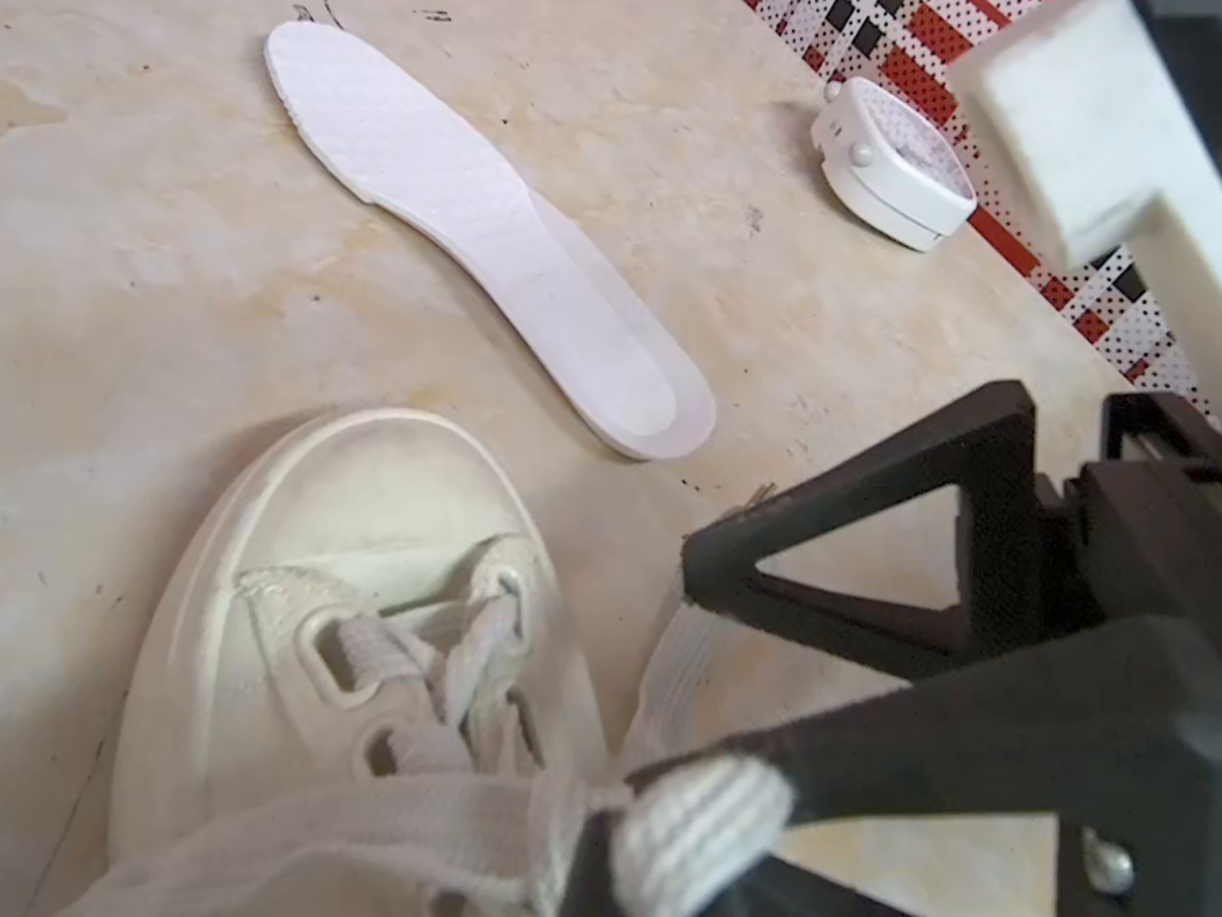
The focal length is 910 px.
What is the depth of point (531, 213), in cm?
38.9
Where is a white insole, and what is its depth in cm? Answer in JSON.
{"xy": [480, 215], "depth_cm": 37.3}
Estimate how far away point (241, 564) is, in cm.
19.9
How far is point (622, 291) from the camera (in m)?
0.368
